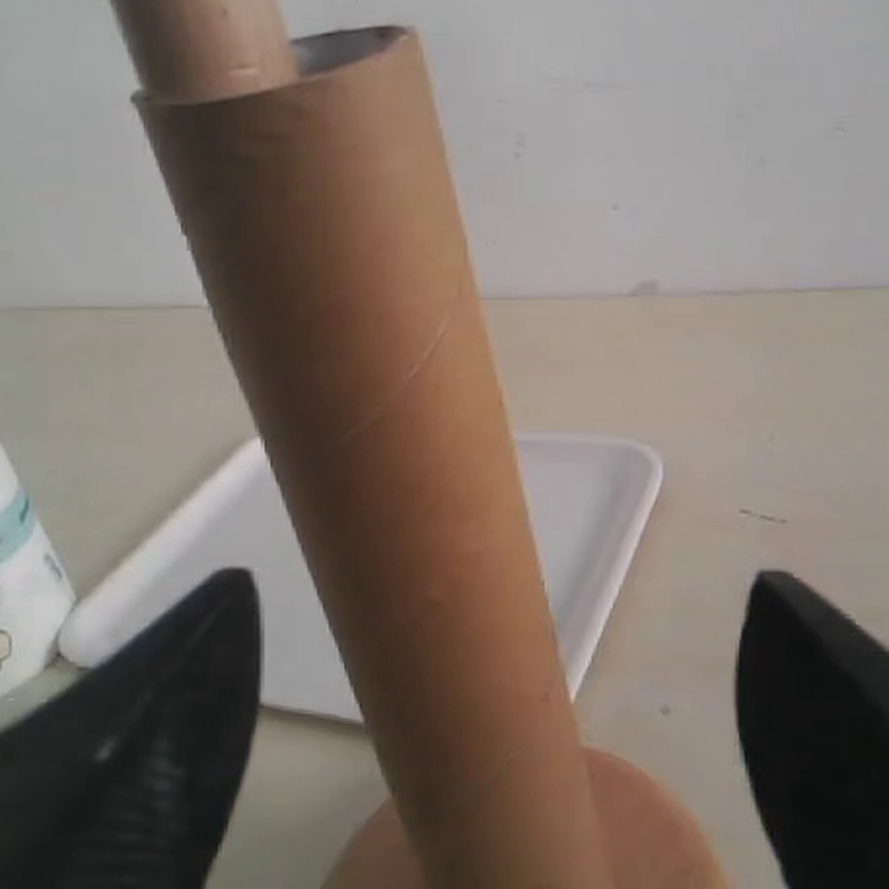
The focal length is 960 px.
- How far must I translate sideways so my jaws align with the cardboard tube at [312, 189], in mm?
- 30 mm left
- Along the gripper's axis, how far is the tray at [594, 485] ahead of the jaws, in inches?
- about 13.1 in
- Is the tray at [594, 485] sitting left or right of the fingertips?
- right
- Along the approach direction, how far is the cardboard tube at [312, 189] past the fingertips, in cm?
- about 5.2 cm
